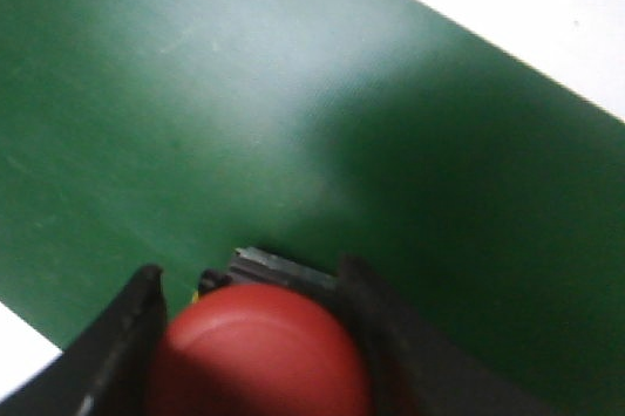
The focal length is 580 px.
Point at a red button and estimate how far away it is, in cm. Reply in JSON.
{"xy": [256, 367], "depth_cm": 8.8}
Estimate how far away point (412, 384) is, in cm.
7.2
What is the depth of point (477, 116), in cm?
15.1
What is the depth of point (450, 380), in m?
0.072
